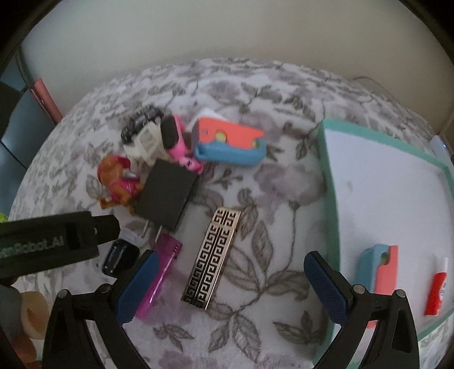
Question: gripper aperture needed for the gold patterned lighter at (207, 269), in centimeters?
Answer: 2.0

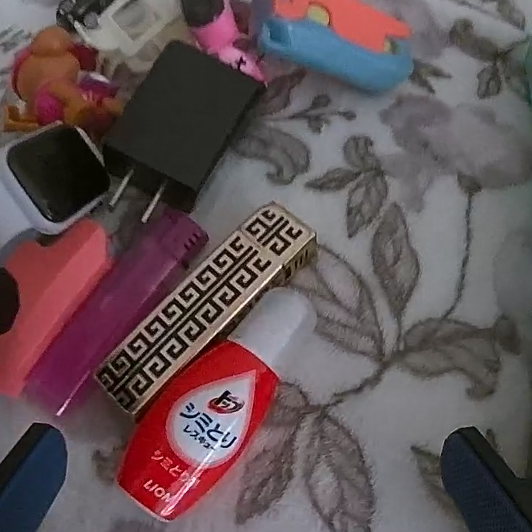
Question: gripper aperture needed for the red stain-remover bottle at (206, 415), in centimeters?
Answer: 2.5

